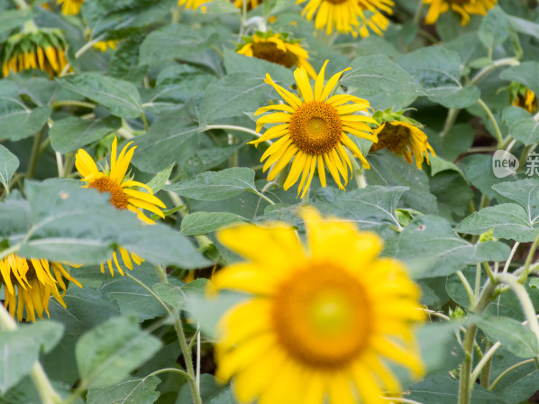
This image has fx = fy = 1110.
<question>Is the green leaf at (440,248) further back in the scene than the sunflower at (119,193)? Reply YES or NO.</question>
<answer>NO</answer>
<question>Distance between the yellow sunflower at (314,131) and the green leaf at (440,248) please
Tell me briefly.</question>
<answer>Around 35 centimeters.</answer>
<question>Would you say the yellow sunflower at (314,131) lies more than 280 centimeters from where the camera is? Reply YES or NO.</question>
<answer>NO</answer>
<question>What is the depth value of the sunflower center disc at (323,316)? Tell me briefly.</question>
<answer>Looks like 102 centimeters.</answer>
